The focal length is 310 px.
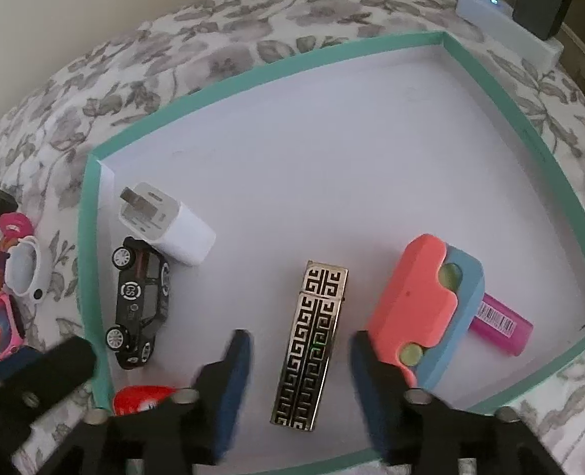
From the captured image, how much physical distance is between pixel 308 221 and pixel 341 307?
0.055 metres

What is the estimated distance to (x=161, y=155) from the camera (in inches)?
8.37

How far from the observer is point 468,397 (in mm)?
123

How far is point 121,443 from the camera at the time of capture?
58 millimetres

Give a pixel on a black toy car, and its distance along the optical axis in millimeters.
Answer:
[139,303], 144 millimeters

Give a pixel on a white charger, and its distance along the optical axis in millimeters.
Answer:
[172, 225], 140 millimeters

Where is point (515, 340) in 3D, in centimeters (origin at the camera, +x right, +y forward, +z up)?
(11.2, 11.9, -4.9)

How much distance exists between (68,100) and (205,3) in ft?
0.725

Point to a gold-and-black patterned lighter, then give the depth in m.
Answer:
(310, 345), 0.135 m

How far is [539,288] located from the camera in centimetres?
13.3

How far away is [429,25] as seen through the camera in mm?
226

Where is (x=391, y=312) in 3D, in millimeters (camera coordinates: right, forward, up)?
(41, 121, -31)

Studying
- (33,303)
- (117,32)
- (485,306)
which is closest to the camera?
(485,306)

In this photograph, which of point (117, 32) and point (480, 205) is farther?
point (117, 32)

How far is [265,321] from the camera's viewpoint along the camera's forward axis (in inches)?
6.17

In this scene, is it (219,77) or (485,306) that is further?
(219,77)

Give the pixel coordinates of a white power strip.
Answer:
[508, 24]

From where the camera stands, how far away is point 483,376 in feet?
0.410

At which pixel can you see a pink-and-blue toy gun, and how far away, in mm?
[428,305], 116 mm

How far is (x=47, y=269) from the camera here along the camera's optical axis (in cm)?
20.0

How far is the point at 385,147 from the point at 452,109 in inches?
2.54

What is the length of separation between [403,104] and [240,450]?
0.237 m

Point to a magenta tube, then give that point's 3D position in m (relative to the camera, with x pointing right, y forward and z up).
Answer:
(501, 323), at (0.103, 0.123, -0.041)
